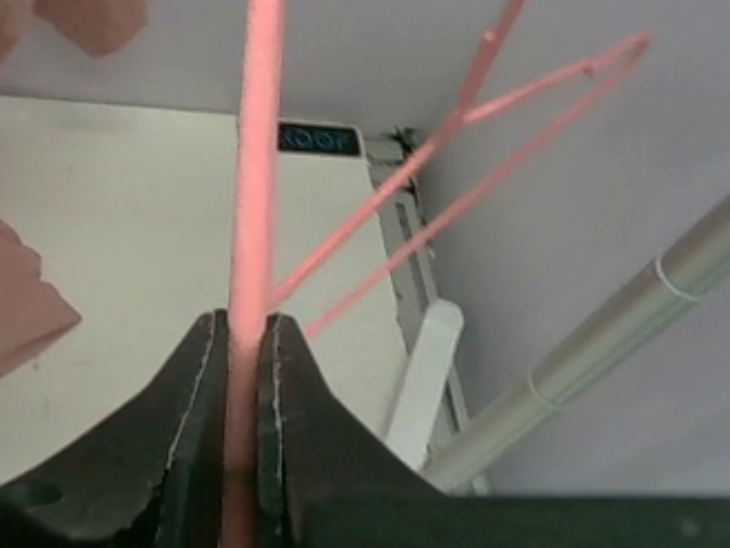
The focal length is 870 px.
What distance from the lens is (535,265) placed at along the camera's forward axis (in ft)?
2.151

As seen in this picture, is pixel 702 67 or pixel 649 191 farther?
pixel 649 191

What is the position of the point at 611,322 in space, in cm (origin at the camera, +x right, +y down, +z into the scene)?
(9.3, 1.8, 34.2)

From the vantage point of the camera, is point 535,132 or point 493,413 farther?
point 535,132

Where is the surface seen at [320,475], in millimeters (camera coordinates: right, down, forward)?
(-4, 19, 82)

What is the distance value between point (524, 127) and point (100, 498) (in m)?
0.628

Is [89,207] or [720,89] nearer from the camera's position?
[720,89]

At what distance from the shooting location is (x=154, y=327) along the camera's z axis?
0.622 m

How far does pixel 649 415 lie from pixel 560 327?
101 mm

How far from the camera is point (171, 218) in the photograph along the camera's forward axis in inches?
26.51

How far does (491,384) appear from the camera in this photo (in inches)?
27.73

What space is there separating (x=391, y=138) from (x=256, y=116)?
2.228 ft

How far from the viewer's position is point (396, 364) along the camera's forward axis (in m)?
0.679

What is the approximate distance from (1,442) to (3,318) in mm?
80

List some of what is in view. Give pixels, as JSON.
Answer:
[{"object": "thin pink hanger", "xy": [262, 89]}]

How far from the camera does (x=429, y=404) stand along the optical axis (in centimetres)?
64.6

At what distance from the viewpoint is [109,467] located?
0.081 metres

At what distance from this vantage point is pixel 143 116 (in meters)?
0.713
